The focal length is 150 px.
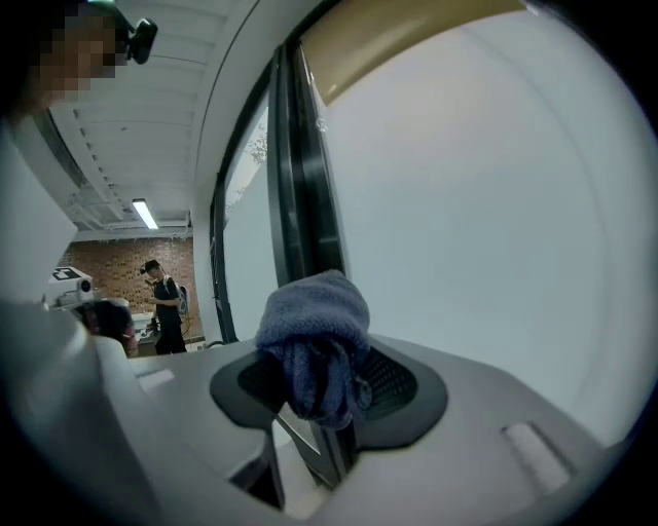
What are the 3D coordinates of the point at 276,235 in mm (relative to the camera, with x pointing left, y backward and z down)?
(130, -366, -55)

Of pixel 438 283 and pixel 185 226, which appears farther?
pixel 185 226

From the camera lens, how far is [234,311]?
130.5cm

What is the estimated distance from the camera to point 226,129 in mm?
1069

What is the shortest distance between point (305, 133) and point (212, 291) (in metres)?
2.566

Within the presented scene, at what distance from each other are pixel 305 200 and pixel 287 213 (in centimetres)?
5.2

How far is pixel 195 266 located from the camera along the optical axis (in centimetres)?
197.6

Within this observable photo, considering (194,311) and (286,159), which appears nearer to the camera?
(286,159)

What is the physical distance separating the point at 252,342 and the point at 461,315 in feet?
0.767

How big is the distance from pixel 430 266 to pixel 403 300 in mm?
68

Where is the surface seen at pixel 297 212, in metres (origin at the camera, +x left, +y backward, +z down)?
(0.069, -0.328, -0.101)

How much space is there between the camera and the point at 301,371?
0.071 meters

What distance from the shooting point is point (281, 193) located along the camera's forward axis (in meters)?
0.358

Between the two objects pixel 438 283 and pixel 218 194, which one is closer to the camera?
pixel 438 283

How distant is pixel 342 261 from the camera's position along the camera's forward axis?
11.18 inches

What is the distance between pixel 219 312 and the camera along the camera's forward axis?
202.1 cm

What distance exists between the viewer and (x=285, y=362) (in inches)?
2.88
